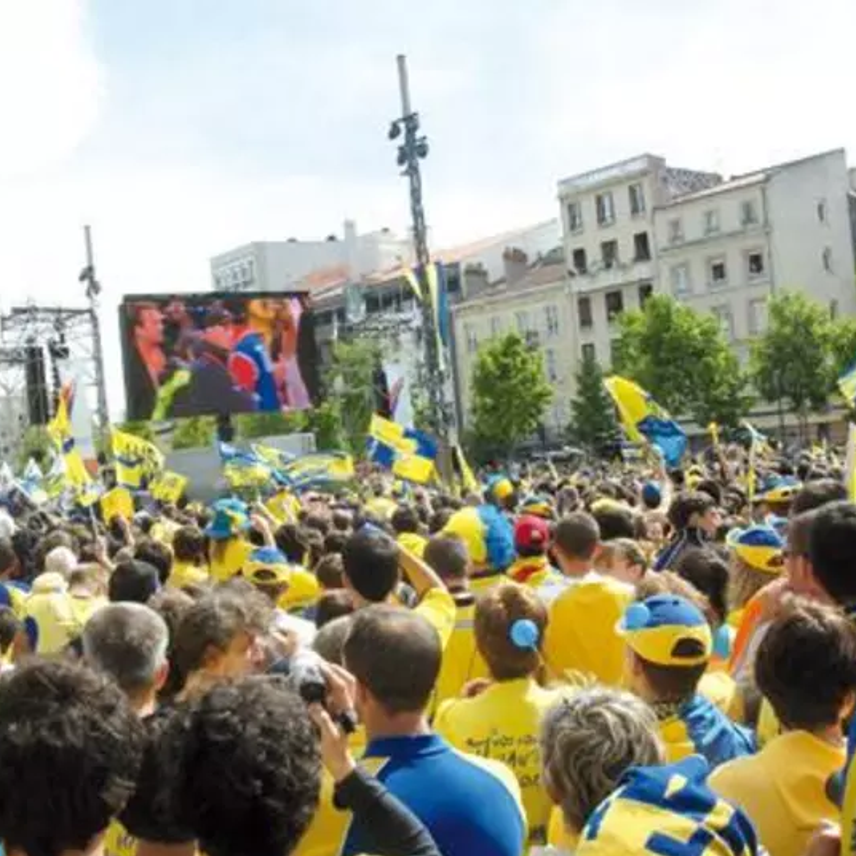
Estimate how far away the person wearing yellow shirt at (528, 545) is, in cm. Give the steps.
Opposite edges: (537, 515), (530, 586)
Real size ≈ 38.0 cm
Apparent size = √((537 - 530)² + (586 - 515)²) = 71 px
Focal length ≈ 1300 px
Depth = focal length × real size / apparent size = 1300 × 38.0 / 71 = 695.8 cm
